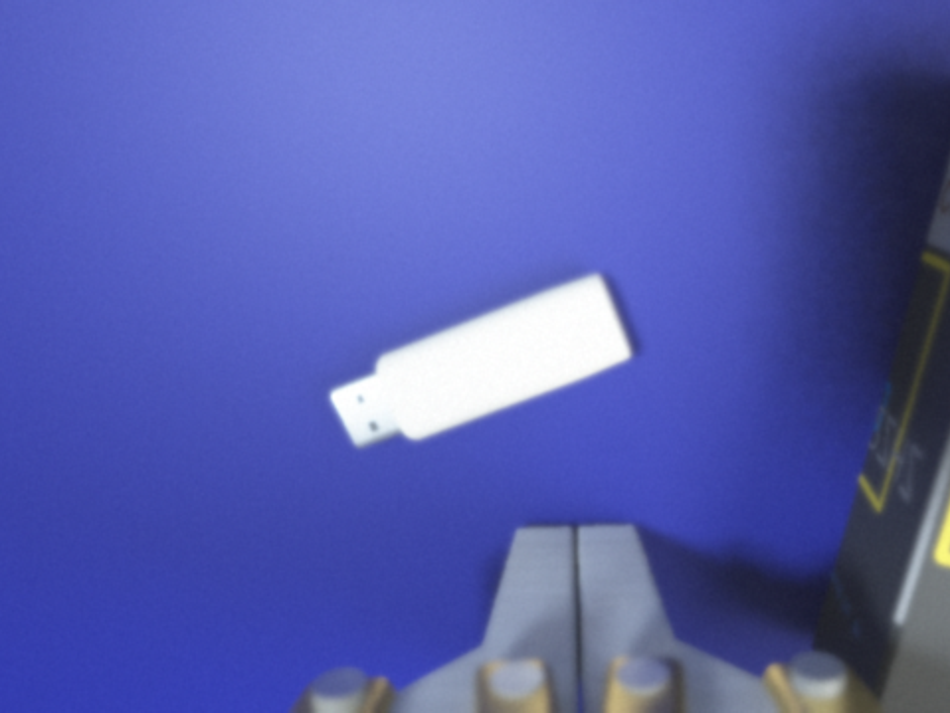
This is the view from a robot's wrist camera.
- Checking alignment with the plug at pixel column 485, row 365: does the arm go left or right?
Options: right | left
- left
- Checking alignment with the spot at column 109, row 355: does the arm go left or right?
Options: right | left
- left
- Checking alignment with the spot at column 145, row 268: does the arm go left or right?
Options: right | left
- left
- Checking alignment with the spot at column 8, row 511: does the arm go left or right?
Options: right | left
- left
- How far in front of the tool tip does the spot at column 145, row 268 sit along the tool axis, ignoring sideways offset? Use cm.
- 0.7cm
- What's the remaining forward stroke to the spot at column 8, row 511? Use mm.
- 8mm
